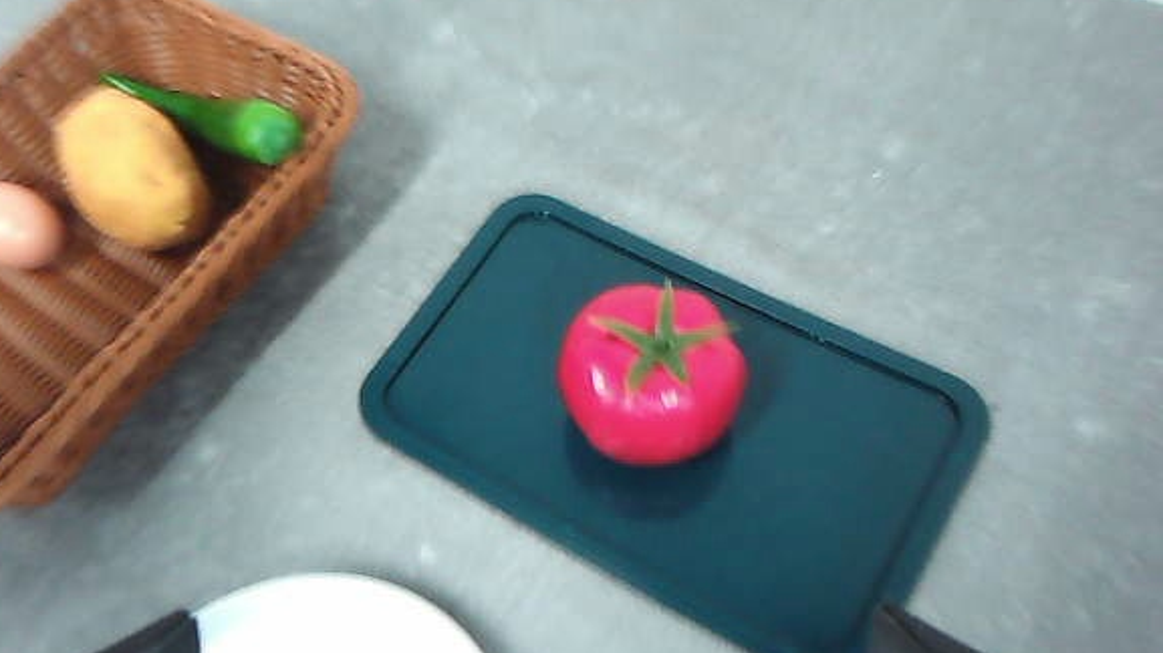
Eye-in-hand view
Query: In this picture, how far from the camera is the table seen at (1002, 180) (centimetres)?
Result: 47.6
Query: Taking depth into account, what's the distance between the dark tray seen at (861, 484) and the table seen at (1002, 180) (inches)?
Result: 7.6
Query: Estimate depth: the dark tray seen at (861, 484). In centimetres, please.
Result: 40.9
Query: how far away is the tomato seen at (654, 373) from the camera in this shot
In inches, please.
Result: 14.5
